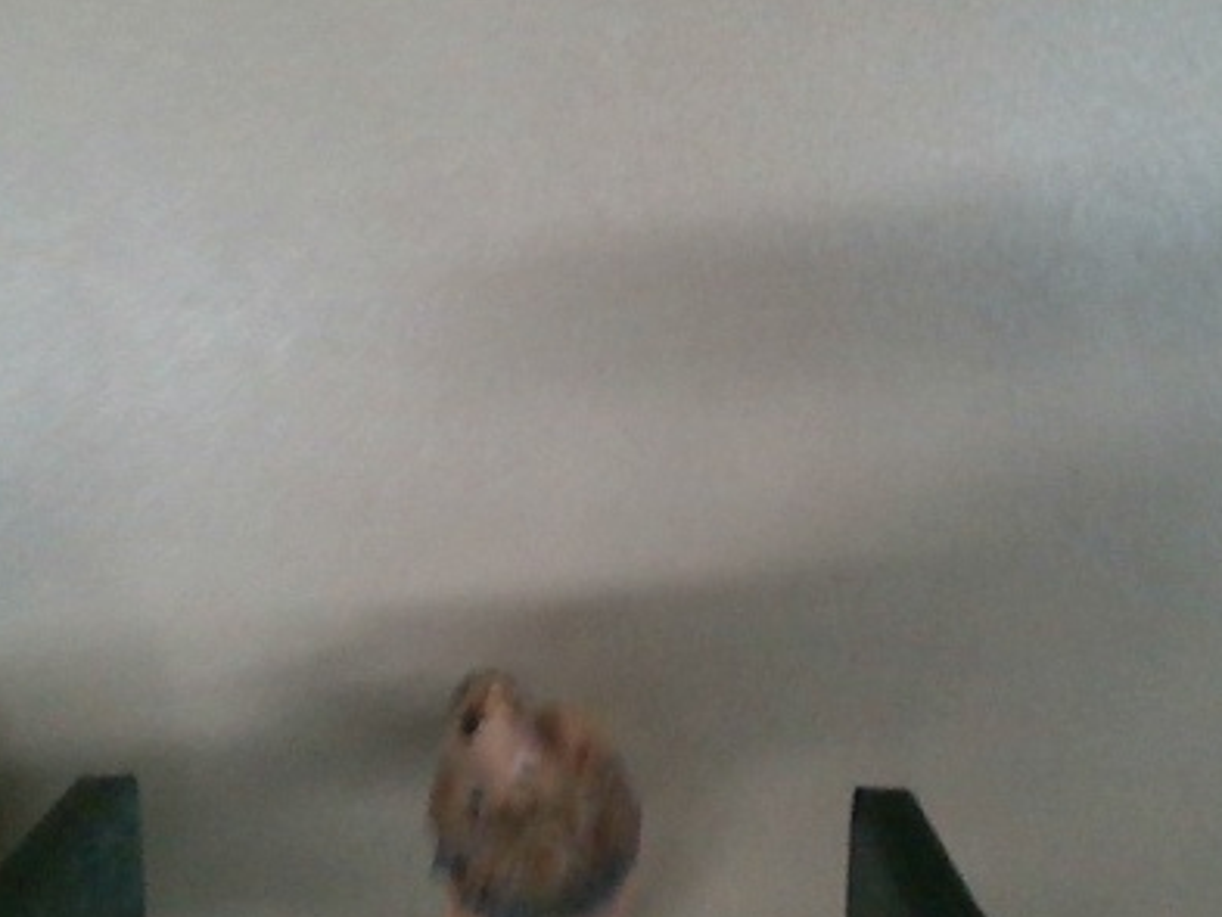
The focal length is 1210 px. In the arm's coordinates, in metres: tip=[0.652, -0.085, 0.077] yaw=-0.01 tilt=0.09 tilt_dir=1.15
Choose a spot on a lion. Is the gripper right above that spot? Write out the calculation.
Lion: at (536, 809)
Spot straight below the gripper: (500, 811)
Offset right in the image: about 0.005 m
Offset up in the image: about 0.000 m
Image right, in the arm's axes = (cos(yaw), sin(yaw)) = (cos(-0.01), sin(-0.01)) = (1.000, -0.010)
Image up, in the arm's axes = (-sin(yaw), cos(yaw)) = (0.010, 1.000)
Move = offset right * image right + offset up * image up = 0.005 * (1.000, -0.010) + 0.000 * (0.010, 1.000) = (0.005, 0.000) m
Target = tip + move = (0.652, -0.085) + (0.005, 0.000) = (0.657, -0.085) m
Length of the move = sqrt(0.005^2 + 0.000^2) = 0.005 m
Lined up (within 0.02 m)? 0.005 < 0.02, so yes
